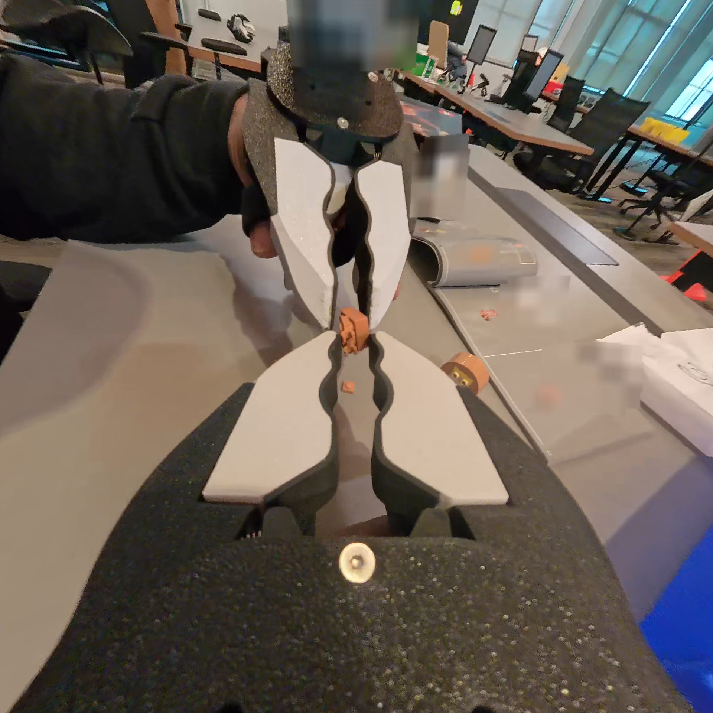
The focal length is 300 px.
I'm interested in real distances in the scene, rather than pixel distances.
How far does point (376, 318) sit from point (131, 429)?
0.485 ft

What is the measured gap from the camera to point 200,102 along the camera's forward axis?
0.200 meters

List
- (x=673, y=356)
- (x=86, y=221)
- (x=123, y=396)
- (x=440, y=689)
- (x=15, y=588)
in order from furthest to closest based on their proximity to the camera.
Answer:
(x=673, y=356) > (x=86, y=221) > (x=123, y=396) > (x=15, y=588) > (x=440, y=689)

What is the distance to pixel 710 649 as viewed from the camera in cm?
11.2

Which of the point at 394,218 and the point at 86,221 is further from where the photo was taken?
the point at 86,221

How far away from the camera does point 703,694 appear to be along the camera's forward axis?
107mm

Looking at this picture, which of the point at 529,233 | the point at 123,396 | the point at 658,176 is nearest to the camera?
the point at 123,396

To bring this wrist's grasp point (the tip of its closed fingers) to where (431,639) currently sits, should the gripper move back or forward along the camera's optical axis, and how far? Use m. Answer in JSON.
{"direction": "back", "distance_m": 0.102}

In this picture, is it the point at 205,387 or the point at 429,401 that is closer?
the point at 429,401

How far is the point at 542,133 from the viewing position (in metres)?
2.097

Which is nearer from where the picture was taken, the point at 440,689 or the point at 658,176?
the point at 440,689

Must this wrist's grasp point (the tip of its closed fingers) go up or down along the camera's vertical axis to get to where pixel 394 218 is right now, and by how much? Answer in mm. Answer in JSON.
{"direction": "up", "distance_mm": 61}

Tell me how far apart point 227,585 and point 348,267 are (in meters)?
0.293

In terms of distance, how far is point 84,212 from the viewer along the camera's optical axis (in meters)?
0.221

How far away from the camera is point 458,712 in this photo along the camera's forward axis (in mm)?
36

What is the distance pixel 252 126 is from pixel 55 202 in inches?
7.16

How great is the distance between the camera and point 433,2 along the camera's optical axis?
147.92 inches

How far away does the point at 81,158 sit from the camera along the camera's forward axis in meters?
0.203

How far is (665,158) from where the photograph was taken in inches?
130.45

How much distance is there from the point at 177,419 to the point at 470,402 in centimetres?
16.4

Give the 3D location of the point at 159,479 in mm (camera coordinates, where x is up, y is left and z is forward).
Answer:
(-27, 43, 66)

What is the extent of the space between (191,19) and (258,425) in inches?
246.36

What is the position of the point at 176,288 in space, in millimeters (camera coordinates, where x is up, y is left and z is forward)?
(55, 144, 240)

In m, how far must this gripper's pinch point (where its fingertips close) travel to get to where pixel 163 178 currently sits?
0.198

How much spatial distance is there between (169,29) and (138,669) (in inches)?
120.05

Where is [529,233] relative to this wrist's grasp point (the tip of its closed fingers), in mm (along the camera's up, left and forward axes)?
(185, -275, 331)

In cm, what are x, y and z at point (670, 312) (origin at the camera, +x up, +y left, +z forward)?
(5.9, -42.0, 40.1)
